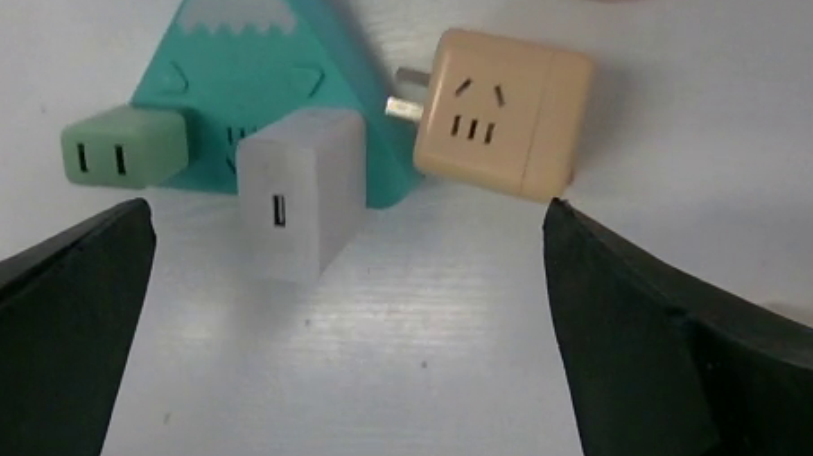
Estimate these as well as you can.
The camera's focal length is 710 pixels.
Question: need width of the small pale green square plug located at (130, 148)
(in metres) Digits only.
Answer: 0.050

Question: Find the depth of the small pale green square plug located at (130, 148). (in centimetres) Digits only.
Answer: 27.9

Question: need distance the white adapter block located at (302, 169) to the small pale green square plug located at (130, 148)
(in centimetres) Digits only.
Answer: 7.9

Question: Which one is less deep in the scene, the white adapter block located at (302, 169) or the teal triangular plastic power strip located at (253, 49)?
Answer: white adapter block

